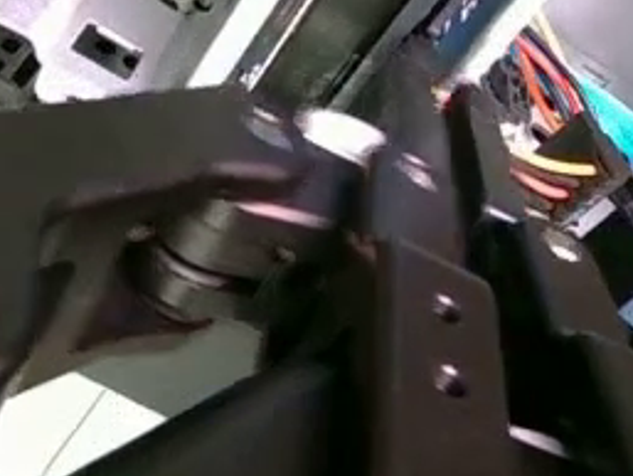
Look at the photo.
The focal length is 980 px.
Say how far the surface at (533,282) is from the surface at (126,196). (in inches) Round it. Just the number.
2

Tell me how far it is between the surface at (348,38) and the surface at (496,420). (in inches) Round it. Just the number.
4

Distance of the surface at (496,420) from the lens in inches? Round it. Just the number.
3

